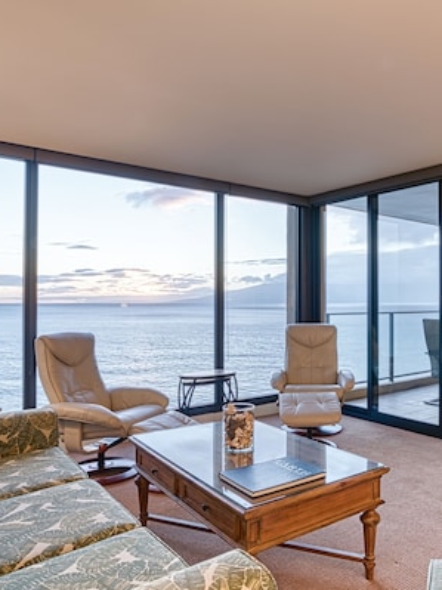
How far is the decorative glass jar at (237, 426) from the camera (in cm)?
219.3
